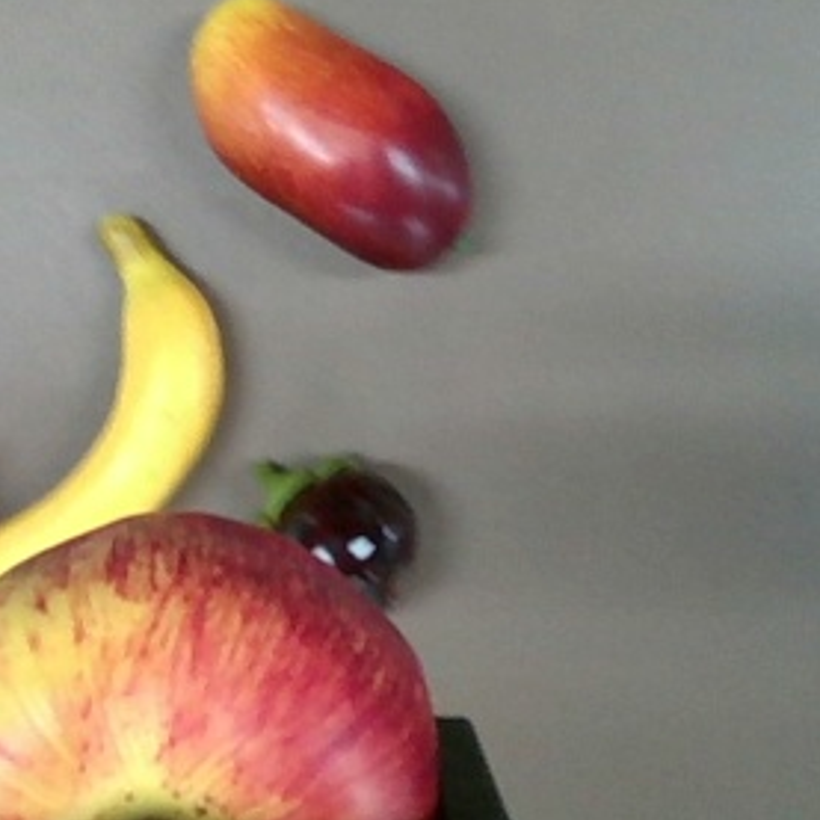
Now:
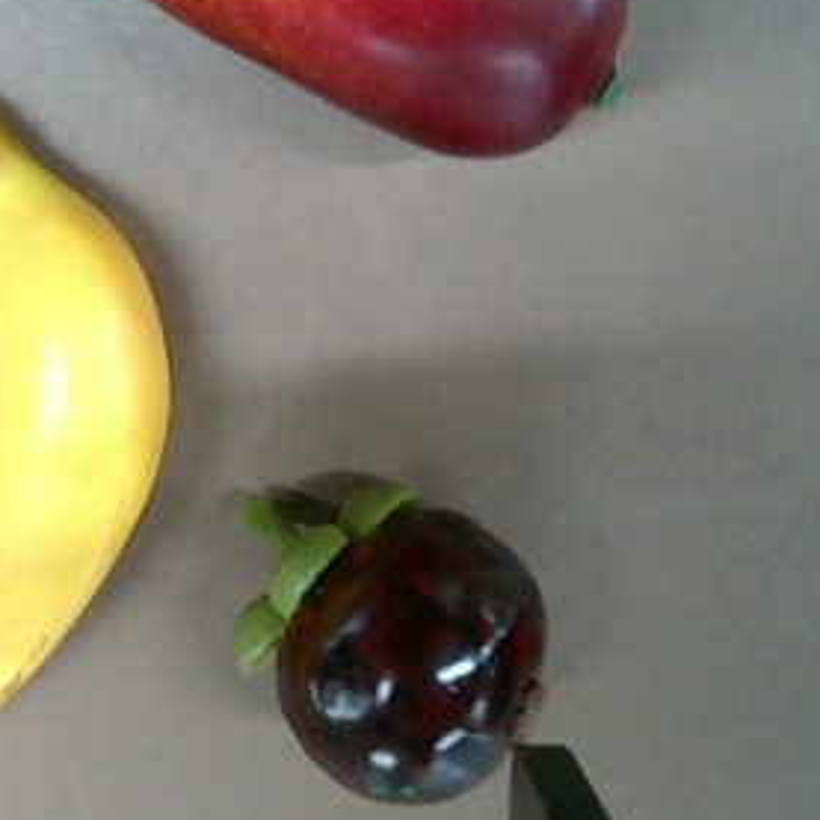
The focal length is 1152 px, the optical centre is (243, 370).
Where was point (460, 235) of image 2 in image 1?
[390, 323]
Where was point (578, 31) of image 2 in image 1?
[447, 213]
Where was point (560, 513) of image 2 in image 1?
[438, 492]
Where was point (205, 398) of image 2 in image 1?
[239, 403]
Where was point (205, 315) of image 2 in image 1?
[245, 355]
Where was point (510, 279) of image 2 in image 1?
[417, 350]
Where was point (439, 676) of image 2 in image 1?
[355, 553]
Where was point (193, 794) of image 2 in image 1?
hidden
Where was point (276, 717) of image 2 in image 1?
hidden
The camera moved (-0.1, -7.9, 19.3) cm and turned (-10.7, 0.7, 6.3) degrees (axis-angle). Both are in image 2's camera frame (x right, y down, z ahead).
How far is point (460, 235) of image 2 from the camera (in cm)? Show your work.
Match in image 1: (390, 323)
Lens distortion: small
Corrected for the turn = (390, 323) rotated by (10.7, -0.7, -6.3) degrees = (361, 88)
Parallax in y = 88 - 235 = -147 px
Pixels from centre = 88 - 370 = -282 px
Depth = (focal length * move down - pixels from centre * move ahead) / parallax = (1152 * (-7.9) - (-282) * 19.3) / (-147) = (-9100.8 - (-5442.6)) / (-147) = -3658.2 / (-147) = 24.9 cm
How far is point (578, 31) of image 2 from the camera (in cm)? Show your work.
Match in image 1: (447, 213)
Lens distortion: small
Corrected for the turn = (447, 213) rotated by (10.7, -0.7, -6.3) degrees = (410, -36)
Parallax in x = 410 - 578 = -168 px
Pixels from centre = 410 - 243 = 167 px
Depth = (focal length * move right - pixels from centre * move ahead) / parallax = (1152 * (-0.1) - 167 * 19.3) / (-168) = (-115.2 - 3223.1) / (-168) = -3338.3 / (-168) = 19.9 cm
